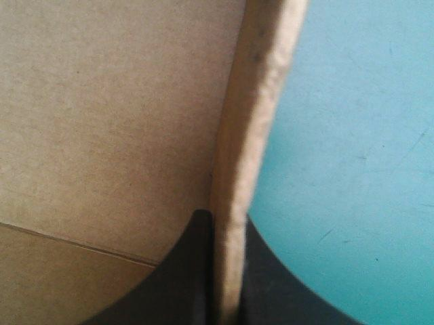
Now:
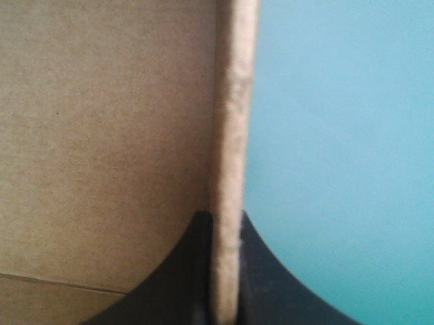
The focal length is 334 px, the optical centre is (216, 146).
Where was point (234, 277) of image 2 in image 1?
moved
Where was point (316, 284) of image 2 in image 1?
out of view
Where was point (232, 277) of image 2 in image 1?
moved
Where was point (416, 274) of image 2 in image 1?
out of view
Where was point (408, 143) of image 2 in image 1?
out of view
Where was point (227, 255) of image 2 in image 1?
moved
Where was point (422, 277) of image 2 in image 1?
out of view
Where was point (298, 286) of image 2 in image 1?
on the gripper
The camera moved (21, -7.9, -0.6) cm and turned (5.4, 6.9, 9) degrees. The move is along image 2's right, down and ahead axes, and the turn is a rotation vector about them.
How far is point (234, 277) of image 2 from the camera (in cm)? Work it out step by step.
Same point in image 1: it moved, so can't triangulate
Depth ≈ 8.2 cm
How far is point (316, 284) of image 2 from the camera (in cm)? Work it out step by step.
Same point in image 1: out of view, so can't triangulate
Depth ≈ 24.1 cm
